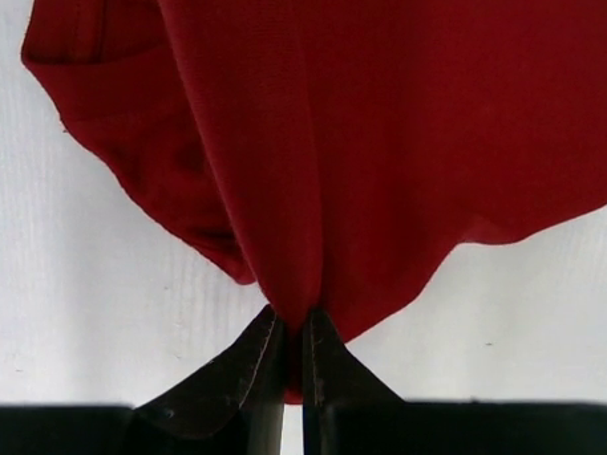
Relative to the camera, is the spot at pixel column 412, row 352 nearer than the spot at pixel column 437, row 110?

No

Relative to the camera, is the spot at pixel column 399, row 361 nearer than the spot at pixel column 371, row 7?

No

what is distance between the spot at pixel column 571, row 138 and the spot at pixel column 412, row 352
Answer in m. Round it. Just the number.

0.12

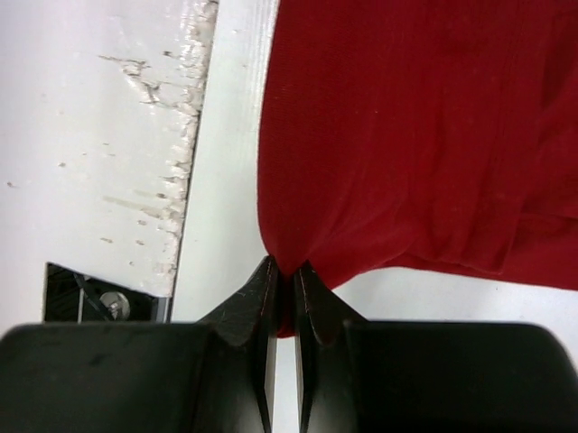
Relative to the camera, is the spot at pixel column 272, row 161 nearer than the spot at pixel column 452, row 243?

Yes

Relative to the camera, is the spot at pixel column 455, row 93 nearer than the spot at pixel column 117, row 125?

Yes

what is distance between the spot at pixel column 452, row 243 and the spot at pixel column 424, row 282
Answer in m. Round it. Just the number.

0.04

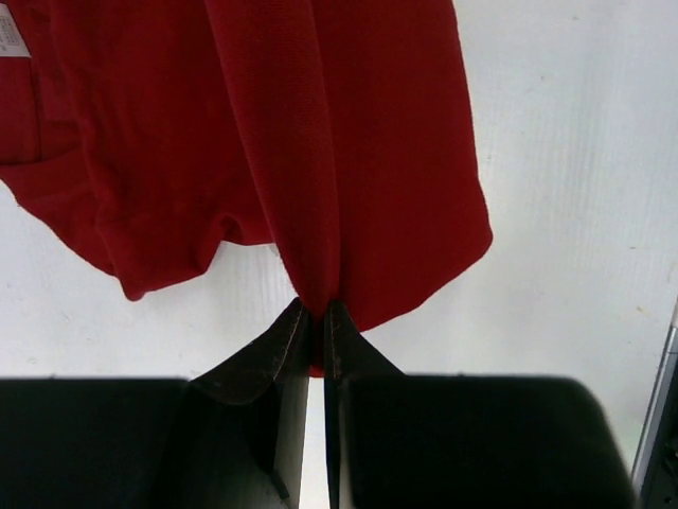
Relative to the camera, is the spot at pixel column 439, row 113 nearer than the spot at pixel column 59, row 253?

Yes

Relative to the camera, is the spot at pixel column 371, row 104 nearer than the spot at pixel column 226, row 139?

Yes

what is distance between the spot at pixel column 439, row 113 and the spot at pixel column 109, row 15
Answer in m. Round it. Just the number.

0.18

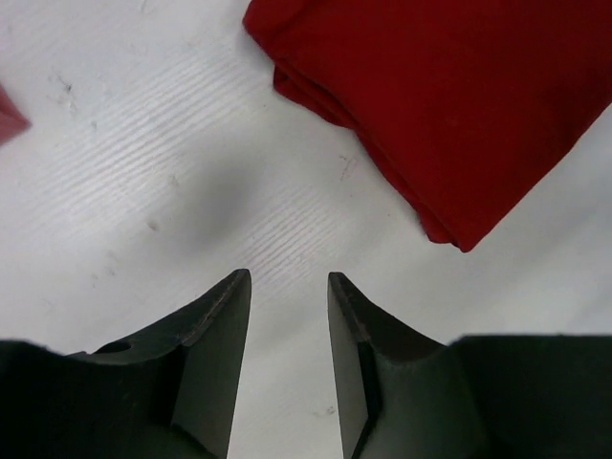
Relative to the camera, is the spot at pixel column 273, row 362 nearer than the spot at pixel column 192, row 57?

No

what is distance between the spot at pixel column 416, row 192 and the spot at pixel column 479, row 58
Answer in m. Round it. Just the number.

0.09

